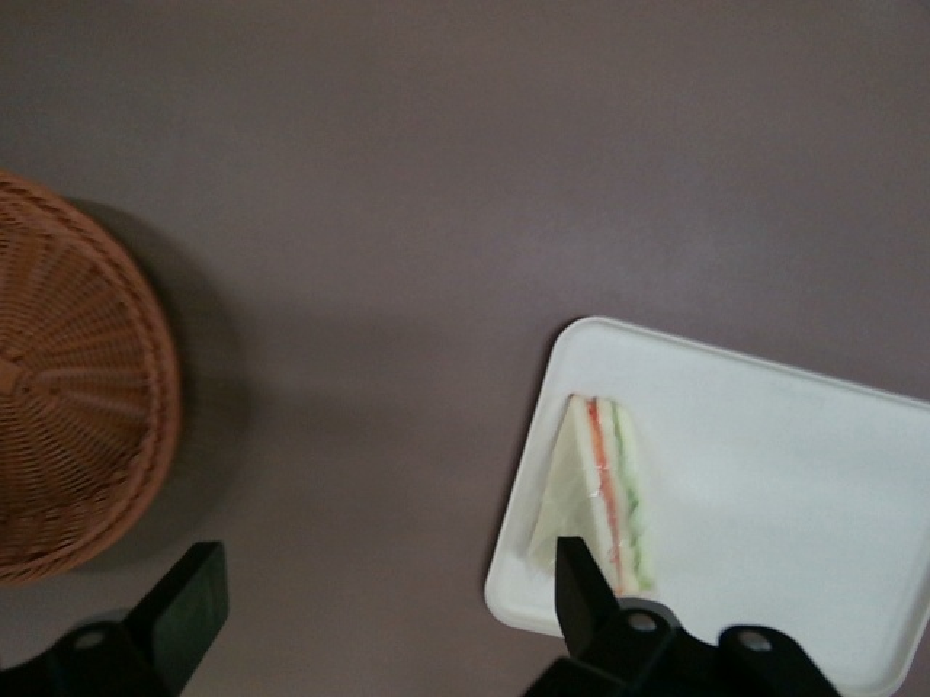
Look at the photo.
[request] How far from the tips of my gripper is the sandwich at <599, 495> (mm)? Roughly is fine. Digits only.
[reply] 323
[request] For alignment with the cream tray at <786, 479>, what lateral step should the arm take (mm)? Roughly is fine. Digits only. Positive means left.
[reply] -276
[request] Should the hand be moved left or right to match up with the round reddish-brown basket at <71, 392>?
[reply] left
[request] what depth is the round reddish-brown basket at <71, 392> at
I need it in mm. Roughly is fine. Digits only.
[reply] 422
